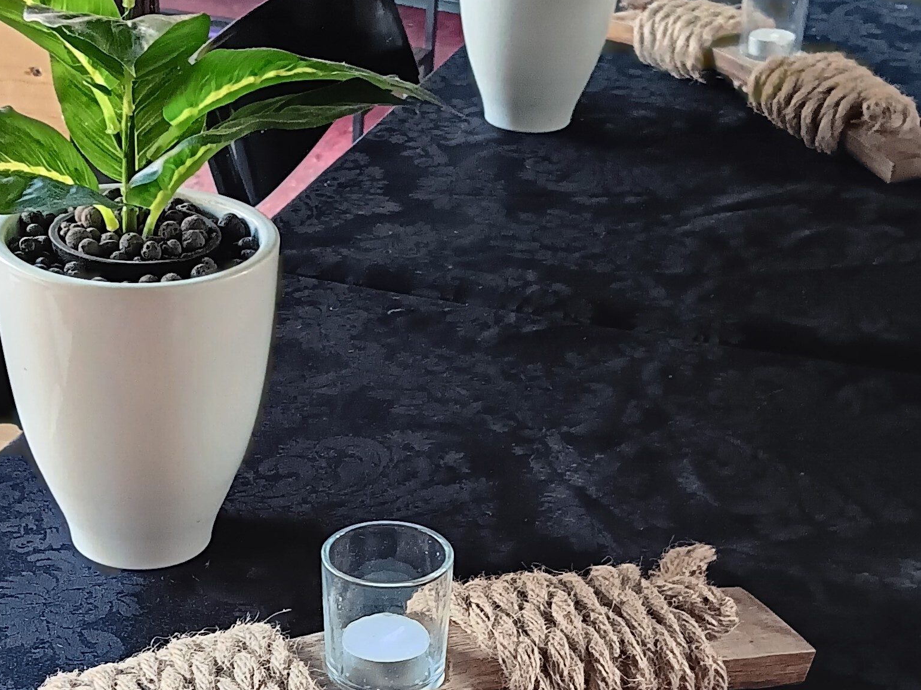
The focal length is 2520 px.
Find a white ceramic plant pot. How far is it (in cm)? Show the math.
Location: (137, 394)
Endpoints: (134, 567), (196, 193)
Span in the image = √((196 − 134)² + (567 − 193)²) = 379 px
Physical span ≈ 16.4 cm
Distance = focal length × physical span / span in the image = 2520 × 16.4 / 379 = 109.0 cm
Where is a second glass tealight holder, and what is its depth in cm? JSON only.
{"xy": [387, 608], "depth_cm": 103.4}
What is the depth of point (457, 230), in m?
1.540
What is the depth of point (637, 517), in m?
1.213
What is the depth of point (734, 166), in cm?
160.7
